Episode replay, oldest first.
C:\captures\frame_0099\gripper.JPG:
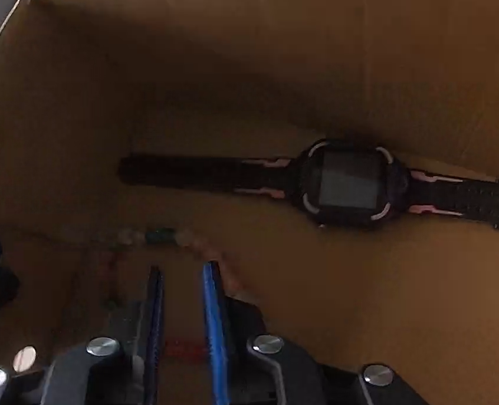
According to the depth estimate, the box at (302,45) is 13.7 cm from the camera.
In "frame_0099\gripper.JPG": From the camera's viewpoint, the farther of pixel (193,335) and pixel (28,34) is pixel (193,335).
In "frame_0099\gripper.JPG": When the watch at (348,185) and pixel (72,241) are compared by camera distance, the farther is pixel (72,241).
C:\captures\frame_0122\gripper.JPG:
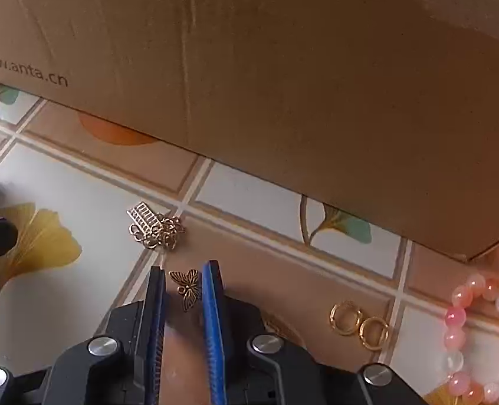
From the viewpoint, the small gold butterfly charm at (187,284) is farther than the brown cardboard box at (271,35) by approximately 3.8 cm.
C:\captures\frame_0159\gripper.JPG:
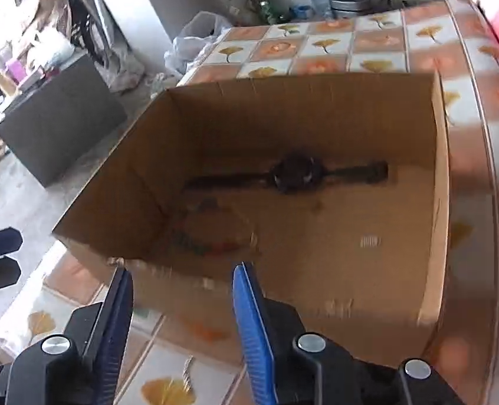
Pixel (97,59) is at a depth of 188.5 cm.
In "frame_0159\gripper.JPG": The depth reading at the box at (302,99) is 35.3 cm.
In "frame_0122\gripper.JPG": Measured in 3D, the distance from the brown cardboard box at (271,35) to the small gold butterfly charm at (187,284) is 8.9 cm.
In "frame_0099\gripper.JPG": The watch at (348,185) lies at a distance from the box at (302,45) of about 6.5 cm.
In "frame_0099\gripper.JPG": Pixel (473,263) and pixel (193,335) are 14.5 cm apart.
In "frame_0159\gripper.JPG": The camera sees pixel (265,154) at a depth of 42.8 cm.
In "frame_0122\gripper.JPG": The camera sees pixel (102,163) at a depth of 14.9 cm.
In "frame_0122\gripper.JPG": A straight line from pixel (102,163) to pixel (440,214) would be 14.1 cm long.
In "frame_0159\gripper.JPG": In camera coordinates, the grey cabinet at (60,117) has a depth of 145.9 cm.
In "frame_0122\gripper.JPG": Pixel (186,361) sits 11.5 cm from the camera.
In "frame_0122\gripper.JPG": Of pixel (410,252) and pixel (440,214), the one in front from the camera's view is pixel (440,214).
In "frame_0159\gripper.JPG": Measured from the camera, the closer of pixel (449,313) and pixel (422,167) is pixel (449,313).
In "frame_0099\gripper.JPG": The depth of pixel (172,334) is 18.0 cm.
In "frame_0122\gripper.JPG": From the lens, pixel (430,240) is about 14.0 cm away.
